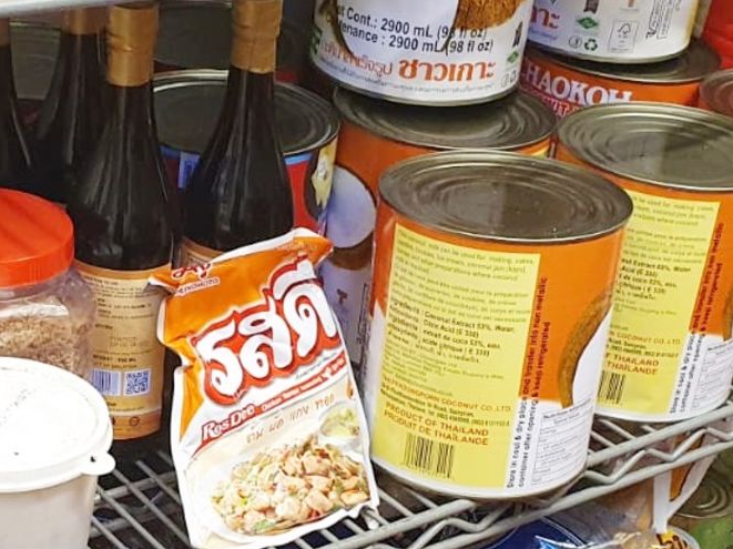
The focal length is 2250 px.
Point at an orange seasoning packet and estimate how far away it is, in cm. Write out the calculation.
Location: (262, 397)
Endpoints: (250, 248), (275, 542)
Span in pixels = √((275 - 250)² + (542 - 248)²) = 295 px
Actual span ≈ 17.0 cm
Depth = focal length · actual span / span in pixels = 2250 · 17.0 / 295 = 129.7 cm
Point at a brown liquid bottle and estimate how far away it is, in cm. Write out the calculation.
Location: (128, 235)
Endpoints: (128, 6), (128, 453)
Span in pixels = 453 - 6 = 447 px
Actual span ≈ 25.7 cm
Depth = focal length · actual span / span in pixels = 2250 · 25.7 / 447 = 129.4 cm
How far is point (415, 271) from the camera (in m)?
1.267
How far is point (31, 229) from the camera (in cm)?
119.8
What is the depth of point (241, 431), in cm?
128.8
